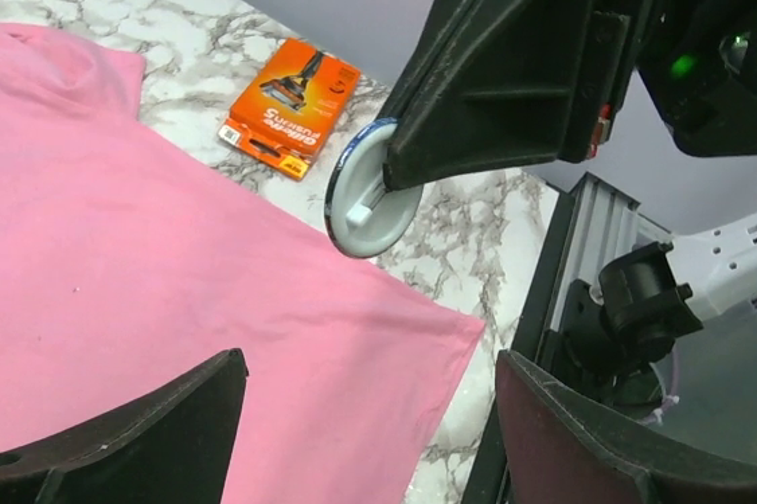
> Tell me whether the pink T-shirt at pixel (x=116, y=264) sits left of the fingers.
yes
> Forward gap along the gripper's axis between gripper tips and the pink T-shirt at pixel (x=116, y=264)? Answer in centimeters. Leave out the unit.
21.9
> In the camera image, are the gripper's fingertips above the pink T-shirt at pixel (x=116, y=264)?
no
